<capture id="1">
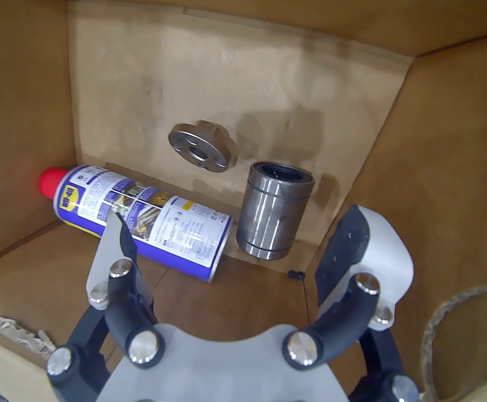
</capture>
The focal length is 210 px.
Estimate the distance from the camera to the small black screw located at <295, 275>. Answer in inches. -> Approximately 9.3 inches
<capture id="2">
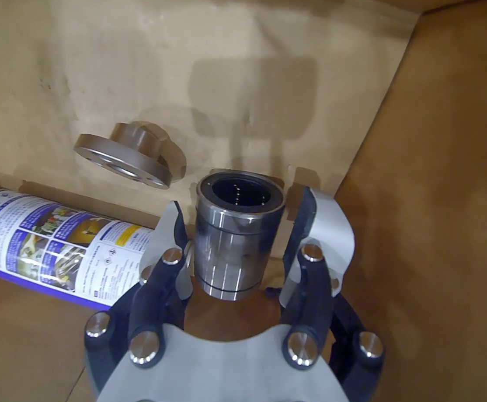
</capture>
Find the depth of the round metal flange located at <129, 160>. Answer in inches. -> Approximately 4.2 inches
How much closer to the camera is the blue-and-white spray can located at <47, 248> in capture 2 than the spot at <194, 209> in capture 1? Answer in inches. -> 2.6 inches
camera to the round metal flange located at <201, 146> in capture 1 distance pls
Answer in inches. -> Approximately 6.5 inches
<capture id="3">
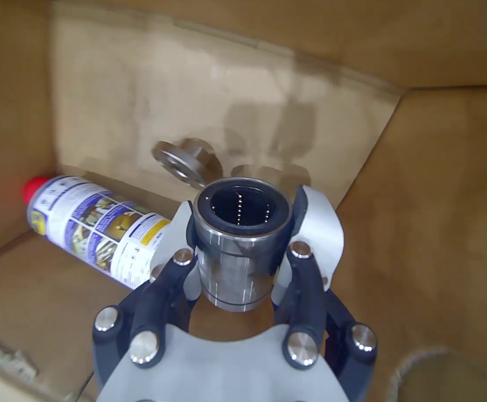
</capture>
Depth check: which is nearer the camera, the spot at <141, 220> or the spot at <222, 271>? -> The spot at <222, 271>
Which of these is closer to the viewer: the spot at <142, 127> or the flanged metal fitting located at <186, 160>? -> The flanged metal fitting located at <186, 160>
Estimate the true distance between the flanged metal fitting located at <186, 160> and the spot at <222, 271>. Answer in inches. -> Approximately 3.3 inches
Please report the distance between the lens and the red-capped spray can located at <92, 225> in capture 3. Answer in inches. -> Approximately 6.2 inches
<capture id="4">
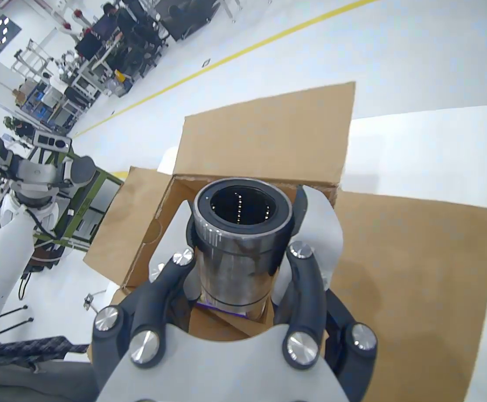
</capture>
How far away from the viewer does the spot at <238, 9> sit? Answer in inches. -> Approximately 116.2 inches
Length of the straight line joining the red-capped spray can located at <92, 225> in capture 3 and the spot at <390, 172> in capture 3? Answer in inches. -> Approximately 8.8 inches
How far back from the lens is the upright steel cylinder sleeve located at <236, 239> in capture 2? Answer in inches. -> Approximately 4.1 inches
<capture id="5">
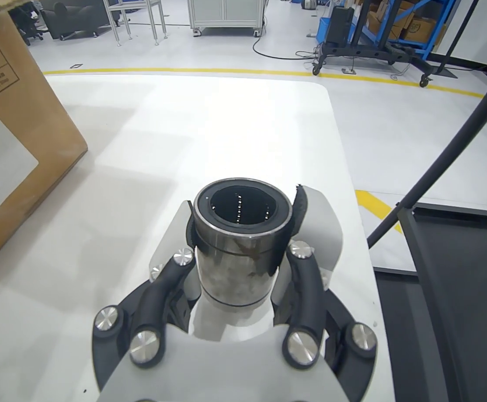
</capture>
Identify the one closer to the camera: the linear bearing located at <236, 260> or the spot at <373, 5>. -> The linear bearing located at <236, 260>
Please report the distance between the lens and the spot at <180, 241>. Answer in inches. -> Approximately 3.7 inches
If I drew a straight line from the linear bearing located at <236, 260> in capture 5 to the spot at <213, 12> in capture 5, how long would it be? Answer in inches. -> Approximately 138.4 inches
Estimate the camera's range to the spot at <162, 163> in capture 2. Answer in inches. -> Approximately 5.5 inches
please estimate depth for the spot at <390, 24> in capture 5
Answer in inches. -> Approximately 74.0 inches
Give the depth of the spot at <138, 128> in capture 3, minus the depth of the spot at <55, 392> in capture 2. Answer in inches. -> 2.9 inches
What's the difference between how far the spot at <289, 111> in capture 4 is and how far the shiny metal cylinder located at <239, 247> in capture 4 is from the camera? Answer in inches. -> Approximately 7.2 inches
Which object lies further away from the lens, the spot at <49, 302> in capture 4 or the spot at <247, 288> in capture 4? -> The spot at <49, 302> in capture 4
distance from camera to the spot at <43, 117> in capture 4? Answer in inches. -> Approximately 159.8 inches
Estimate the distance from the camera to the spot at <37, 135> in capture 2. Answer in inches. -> Approximately 5.3 inches
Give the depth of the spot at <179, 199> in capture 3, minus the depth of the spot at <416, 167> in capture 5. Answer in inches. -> -39.0 inches
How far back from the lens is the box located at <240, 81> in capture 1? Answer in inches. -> Approximately 6.7 inches
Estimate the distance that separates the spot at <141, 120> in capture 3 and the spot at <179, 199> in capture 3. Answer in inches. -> Approximately 3.1 inches
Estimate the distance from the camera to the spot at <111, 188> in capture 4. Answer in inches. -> Approximately 73.7 inches
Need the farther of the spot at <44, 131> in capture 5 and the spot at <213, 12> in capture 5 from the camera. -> The spot at <213, 12> in capture 5
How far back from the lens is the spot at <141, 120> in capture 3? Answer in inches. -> Approximately 6.9 inches
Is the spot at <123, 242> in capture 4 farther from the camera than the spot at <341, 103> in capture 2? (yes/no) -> Yes
